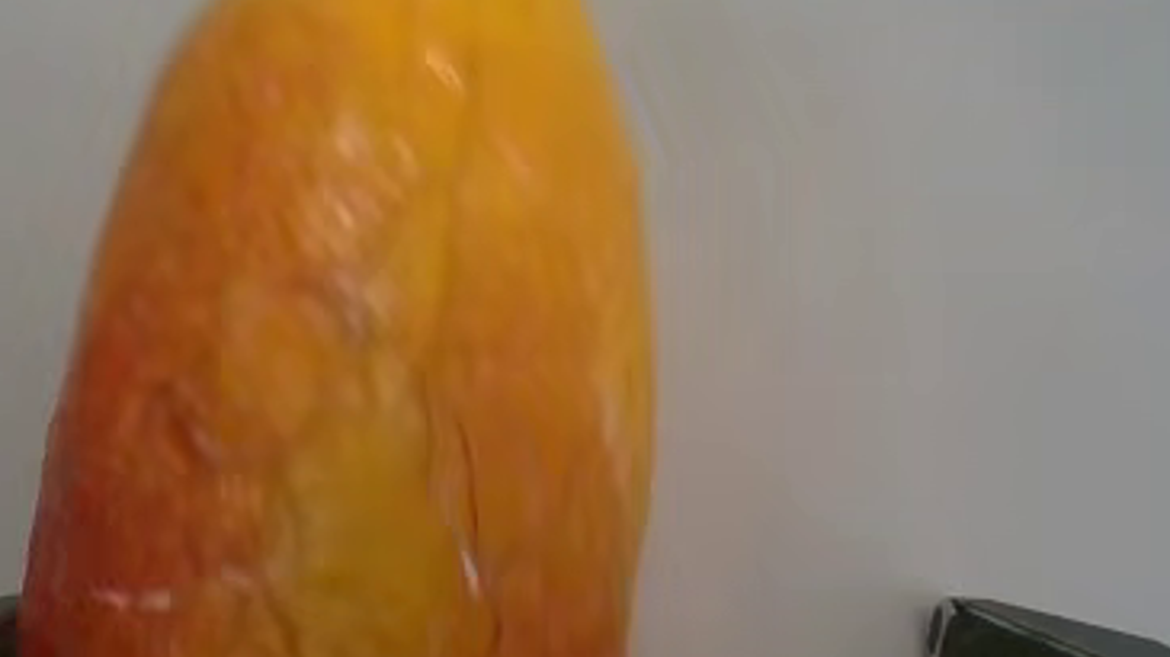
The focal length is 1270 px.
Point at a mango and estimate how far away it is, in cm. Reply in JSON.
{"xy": [328, 626], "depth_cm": 6.7}
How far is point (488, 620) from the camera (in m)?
0.069
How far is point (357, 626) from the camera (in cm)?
6.7
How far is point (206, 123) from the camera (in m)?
0.073
